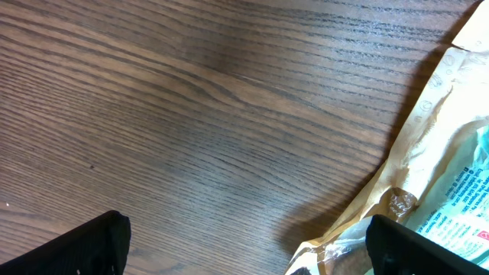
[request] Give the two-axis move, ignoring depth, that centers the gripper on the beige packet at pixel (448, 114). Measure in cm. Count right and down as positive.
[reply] (10.6, -2.8)
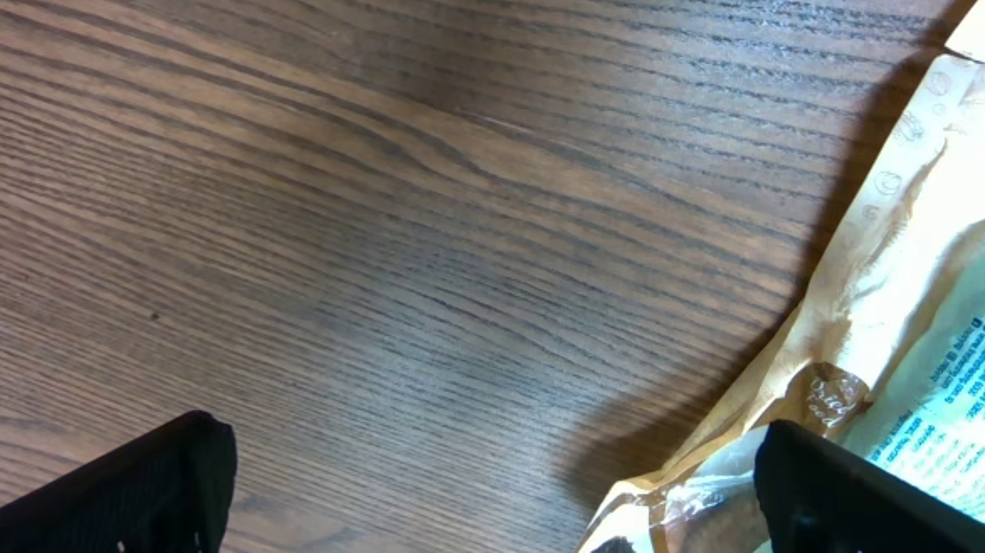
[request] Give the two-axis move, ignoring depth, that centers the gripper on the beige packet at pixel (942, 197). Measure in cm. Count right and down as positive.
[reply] (10.7, -2.8)
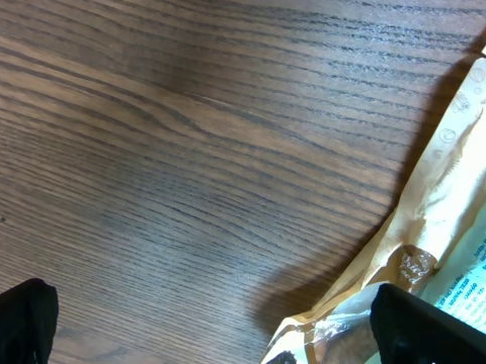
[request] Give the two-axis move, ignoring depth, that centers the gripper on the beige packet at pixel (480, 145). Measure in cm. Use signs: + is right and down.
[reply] (10.0, -3.2)
